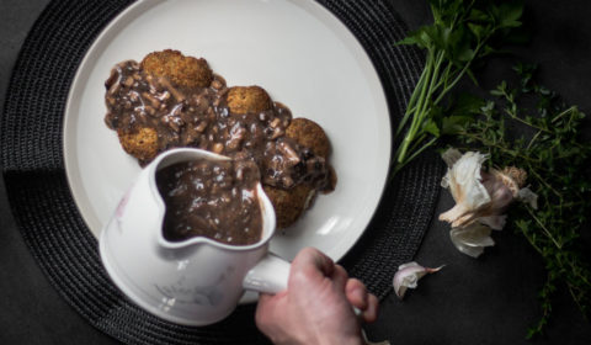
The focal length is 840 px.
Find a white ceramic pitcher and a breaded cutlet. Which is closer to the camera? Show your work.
White ceramic pitcher: pixel (186, 261), depth ≈ 56.8 cm
Breaded cutlet: pixel (179, 68), depth ≈ 69.7 cm
Depths: 56.8 < 69.7
Closer to the camera: white ceramic pitcher
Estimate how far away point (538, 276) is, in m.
0.760
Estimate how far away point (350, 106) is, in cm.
72.1
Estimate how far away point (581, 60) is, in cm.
75.9
